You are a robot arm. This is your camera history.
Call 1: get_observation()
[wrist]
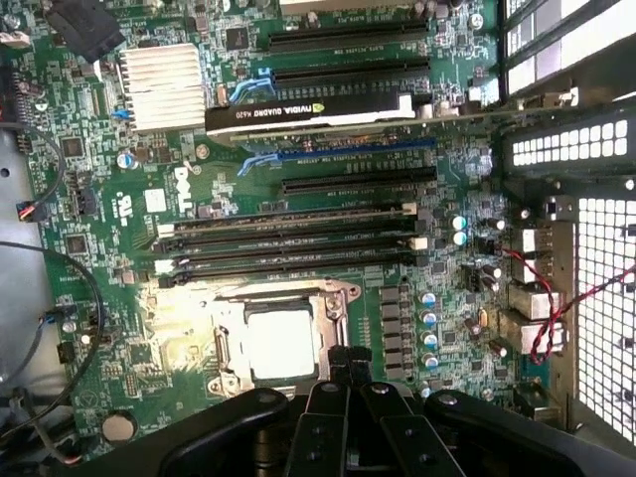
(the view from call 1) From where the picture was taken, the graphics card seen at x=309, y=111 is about 0.162 metres away.
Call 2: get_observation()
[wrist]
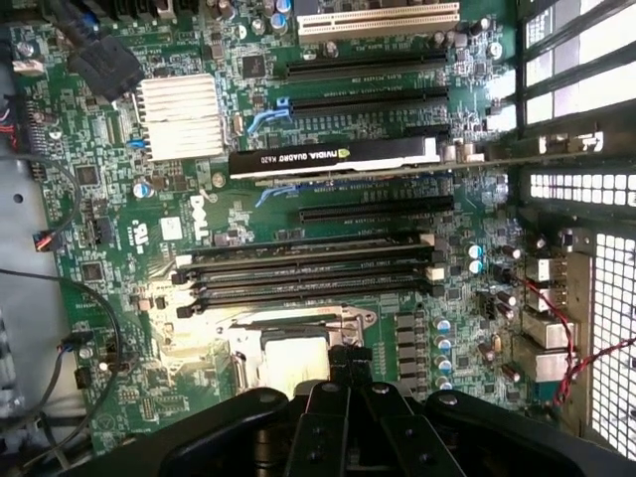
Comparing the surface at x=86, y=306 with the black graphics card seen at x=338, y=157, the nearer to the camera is the black graphics card seen at x=338, y=157.
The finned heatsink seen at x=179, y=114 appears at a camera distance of 0.217 metres.
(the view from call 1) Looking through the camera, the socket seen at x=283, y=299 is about 0.242 metres away.
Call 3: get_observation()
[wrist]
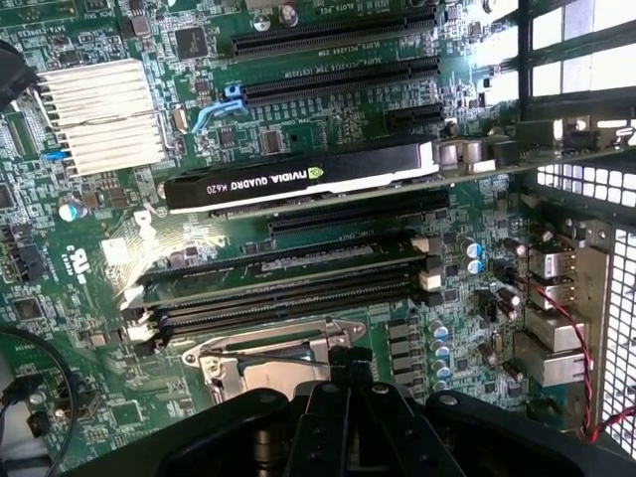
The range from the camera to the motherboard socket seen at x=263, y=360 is 0.215 metres.
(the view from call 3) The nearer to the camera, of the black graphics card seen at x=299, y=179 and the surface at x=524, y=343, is the black graphics card seen at x=299, y=179.
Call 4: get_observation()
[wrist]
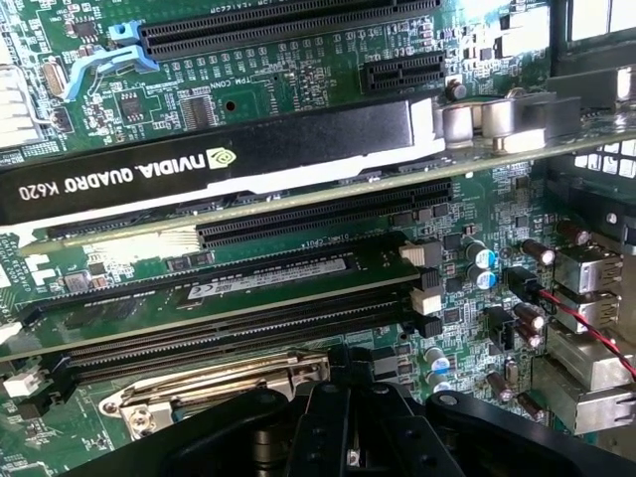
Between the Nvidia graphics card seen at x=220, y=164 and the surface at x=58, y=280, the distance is 0.113 metres.
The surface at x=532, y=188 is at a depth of 0.150 metres.
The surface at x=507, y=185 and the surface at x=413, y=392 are 0.099 metres apart.
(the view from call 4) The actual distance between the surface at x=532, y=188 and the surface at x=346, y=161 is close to 0.113 metres.
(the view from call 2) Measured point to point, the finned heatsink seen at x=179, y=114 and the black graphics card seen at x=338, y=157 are 0.108 metres apart.
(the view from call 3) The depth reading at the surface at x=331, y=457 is 0.074 metres.
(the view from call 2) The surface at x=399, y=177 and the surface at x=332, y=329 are 0.101 metres apart.
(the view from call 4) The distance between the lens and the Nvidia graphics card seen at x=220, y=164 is 0.067 metres.
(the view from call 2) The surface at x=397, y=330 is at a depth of 0.246 metres.
